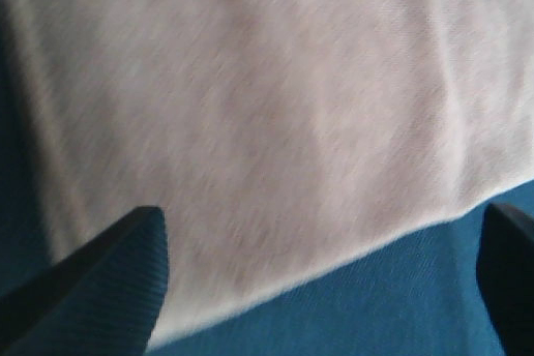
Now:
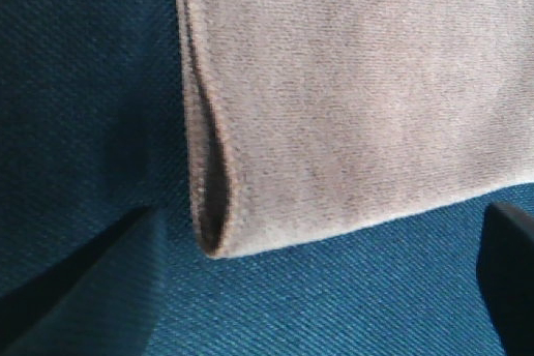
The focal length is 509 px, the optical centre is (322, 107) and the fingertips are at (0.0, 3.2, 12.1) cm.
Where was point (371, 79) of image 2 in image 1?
[253, 149]
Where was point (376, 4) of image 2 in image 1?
[249, 76]
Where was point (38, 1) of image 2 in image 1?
out of view
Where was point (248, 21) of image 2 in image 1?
[106, 111]
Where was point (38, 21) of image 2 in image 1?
out of view
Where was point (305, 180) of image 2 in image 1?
[188, 261]
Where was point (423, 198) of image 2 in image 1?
[322, 261]
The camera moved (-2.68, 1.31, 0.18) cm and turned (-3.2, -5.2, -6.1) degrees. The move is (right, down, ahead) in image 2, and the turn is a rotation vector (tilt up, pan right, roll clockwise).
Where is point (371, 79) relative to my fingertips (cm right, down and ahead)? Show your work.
Same point in image 1: (253, 149)
Lens distortion: small
Corrected for the turn = (253, 149) rotated by (3.2, 5.2, 6.1) degrees = (297, 115)
Shift in x = 297 − 371 = -74 px
Pixels from centre = 297 − 322 = -25 px
Depth = (focal length × move right − pixels from centre × move ahead) ÷ shift = (509 × (-2.68) − (-25) × 0.18) ÷ (-74) = (-1364.12 − (-4.5)) ÷ (-74) = -1359.62 ÷ (-74) = 18.4 cm
Right of the camera = (x − centre x) × depth ÷ focal length = (371 − 322) × 18.4 ÷ 509 = 1.8 cm
Down from the camera = (y − centre y) × depth ÷ focal length = (79 − 107) × 18.4 ÷ 509 = -1.0 cm
From the fingertips = (right, down, depth) − fingertips = (1.8, -1.0, 18.4) − (0.0, 3.2, 12.1) = (1.8, -4.2, 6.3) cm
Would closing now pinch that exact spot? no
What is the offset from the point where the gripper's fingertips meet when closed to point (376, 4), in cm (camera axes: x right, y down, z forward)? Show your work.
Same point in image 1: (249, 76)
Lens distortion: small
Corrected for the turn = (249, 76) rotated by (3.2, 5.2, 6.1) degrees = (301, 43)
Shift in x = 301 − 376 = -75 px
Pixels from centre = 301 − 322 = -21 px
Depth = (focal length × move right − pixels from centre × move ahead) ÷ shift = (509 × (-2.68) − (-21) × 0.18) ÷ (-75) = (-1364.12 − (-3.78)) ÷ (-75) = -1360.34 ÷ (-75) = 18.1 cm
Right of the camera = (x − centre x) × depth ÷ focal length = (376 − 322) × 18.1 ÷ 509 = 1.9 cm
Down from the camera = (y − centre y) × depth ÷ focal length = (4 − 107) × 18.1 ÷ 509 = -3.7 cm
From the fingertips = (right, down, depth) − fingertips = (1.9, -3.7, 18.1) − (0.0, 3.2, 12.1) = (1.9, -6.9, 6.0) cm
Would closing now pinch that exact spot? no
